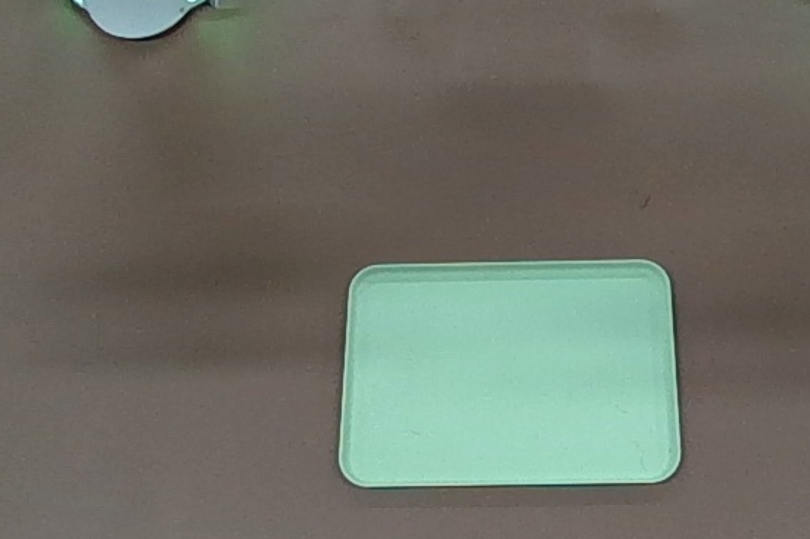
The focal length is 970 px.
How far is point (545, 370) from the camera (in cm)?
112.5
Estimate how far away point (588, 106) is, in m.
1.25
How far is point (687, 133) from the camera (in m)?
1.24
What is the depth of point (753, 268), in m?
1.17
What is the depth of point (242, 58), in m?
1.29
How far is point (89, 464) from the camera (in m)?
1.10
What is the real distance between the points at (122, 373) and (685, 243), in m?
0.69
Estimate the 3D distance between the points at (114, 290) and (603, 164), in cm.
62.2
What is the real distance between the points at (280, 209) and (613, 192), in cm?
41.6
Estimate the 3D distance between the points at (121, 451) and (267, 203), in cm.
34.4
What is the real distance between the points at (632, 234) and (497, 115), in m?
0.24
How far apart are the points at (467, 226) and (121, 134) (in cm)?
47.2
